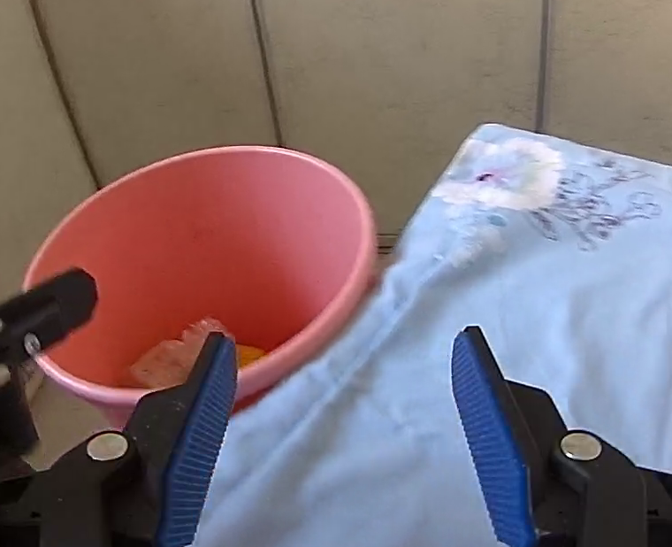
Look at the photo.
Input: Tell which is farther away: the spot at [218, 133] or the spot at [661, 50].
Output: The spot at [218, 133].
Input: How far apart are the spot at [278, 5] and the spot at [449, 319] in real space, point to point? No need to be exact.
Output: 57 cm.
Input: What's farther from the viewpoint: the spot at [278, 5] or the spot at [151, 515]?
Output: The spot at [278, 5].
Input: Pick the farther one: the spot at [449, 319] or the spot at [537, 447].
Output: The spot at [449, 319].
